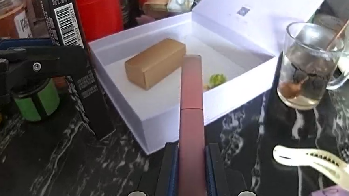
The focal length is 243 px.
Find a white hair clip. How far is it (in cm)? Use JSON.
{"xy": [315, 164], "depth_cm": 24.4}
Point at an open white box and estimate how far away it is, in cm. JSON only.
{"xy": [157, 128], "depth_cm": 26.9}
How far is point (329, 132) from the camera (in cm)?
29.9
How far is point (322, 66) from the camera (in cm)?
27.7
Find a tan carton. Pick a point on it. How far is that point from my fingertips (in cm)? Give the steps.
Where the fingertips would meet: pixel (193, 153), depth ~ 12.9 cm
Tan carton: pixel (155, 63), depth ~ 36.4 cm
Forward = object depth - fingertip depth = 36.4 - 12.9 = 23.5 cm
Right of the fingertips ~ -5.5 cm
Down from the fingertips ~ -7.0 cm
Straight-line distance = sqrt(forward**2 + right**2 + down**2) = sqrt(23.5**2 + (-5.5)**2 + (-7.0)**2) = 25.1 cm
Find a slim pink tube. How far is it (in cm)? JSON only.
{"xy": [191, 152], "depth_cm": 11.6}
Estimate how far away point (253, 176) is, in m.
0.256
